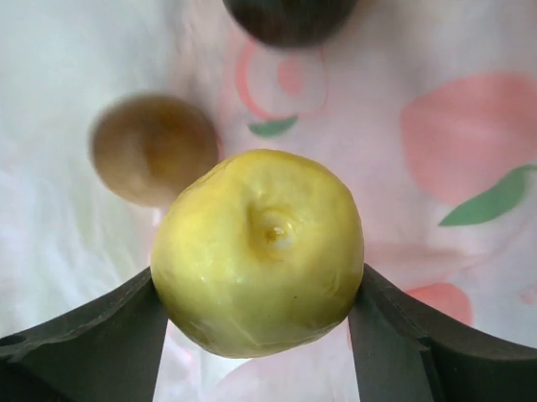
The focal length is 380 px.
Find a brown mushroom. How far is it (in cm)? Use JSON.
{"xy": [153, 150], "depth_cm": 21.0}
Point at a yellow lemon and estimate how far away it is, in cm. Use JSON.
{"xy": [258, 250], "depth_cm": 10.1}
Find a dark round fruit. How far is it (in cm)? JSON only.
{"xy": [292, 11], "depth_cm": 16.0}
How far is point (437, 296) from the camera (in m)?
0.221
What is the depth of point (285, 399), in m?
0.310
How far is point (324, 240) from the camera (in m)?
0.104
